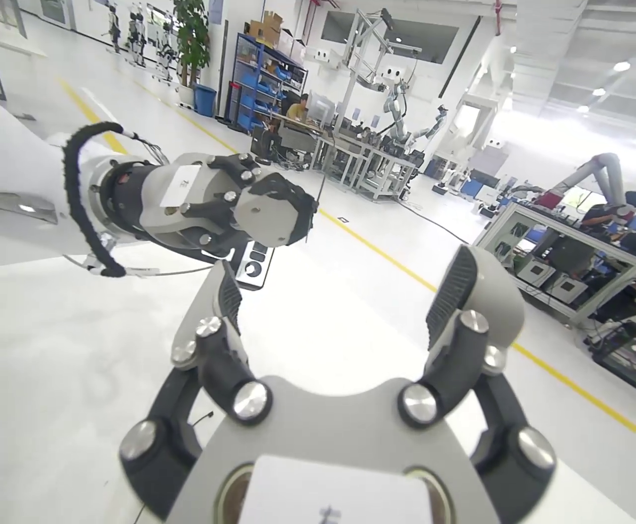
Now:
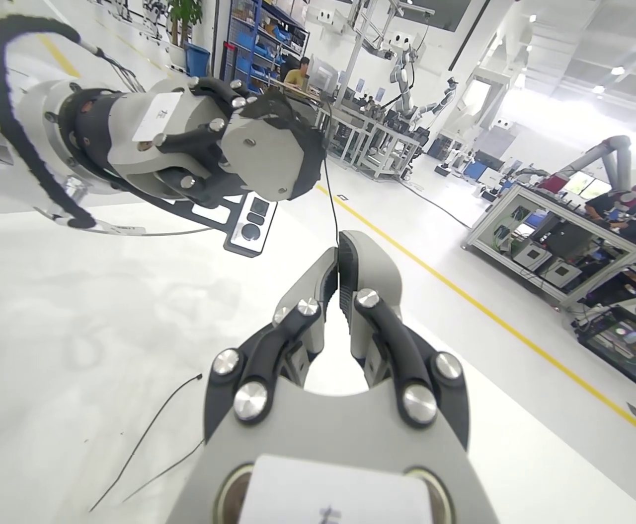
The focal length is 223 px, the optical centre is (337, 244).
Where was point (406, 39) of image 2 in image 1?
[397, 72]
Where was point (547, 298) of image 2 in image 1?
[556, 315]
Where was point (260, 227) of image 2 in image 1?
[261, 264]
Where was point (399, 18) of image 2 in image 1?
[389, 54]
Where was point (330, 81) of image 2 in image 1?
[328, 112]
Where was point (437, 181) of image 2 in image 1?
[435, 200]
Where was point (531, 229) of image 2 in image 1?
[532, 244]
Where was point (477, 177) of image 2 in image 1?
[474, 195]
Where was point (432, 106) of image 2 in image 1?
[425, 132]
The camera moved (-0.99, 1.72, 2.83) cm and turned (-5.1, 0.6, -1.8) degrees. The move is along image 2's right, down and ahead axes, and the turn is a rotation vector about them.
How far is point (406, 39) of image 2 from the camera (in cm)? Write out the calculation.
In image 1: (397, 72)
Lens distortion: small
Corrected for the turn = (397, 72) rotated by (5.1, -0.6, 1.8) degrees = (405, 41)
Parallax in y = 41 - 39 = 2 px, too small to triangulate
Depth by eye: about 316.7 cm
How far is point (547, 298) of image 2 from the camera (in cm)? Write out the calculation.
In image 1: (556, 315)
Lens distortion: small
Corrected for the turn = (556, 315) rotated by (5.1, -0.6, 1.8) degrees = (544, 300)
Parallax in x = 544 - 547 = -3 px, too small to triangulate
Depth by eye: about 268.6 cm
